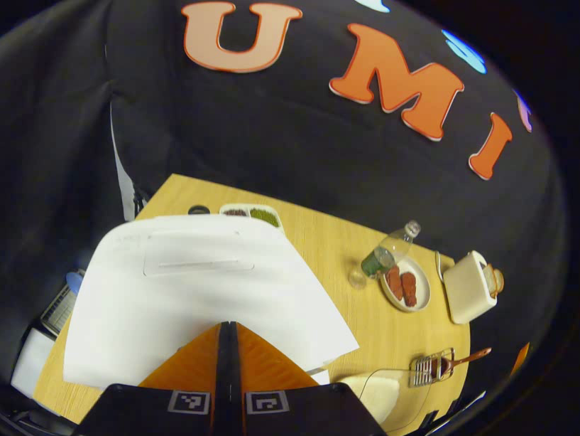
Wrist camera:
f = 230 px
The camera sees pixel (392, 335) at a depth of 42.6 cm.
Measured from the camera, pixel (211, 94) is 54.9 cm away.
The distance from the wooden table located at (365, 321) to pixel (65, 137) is 100.2 cm.
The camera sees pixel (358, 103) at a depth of 50.2 cm.
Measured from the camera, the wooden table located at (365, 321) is 43.9 cm away.
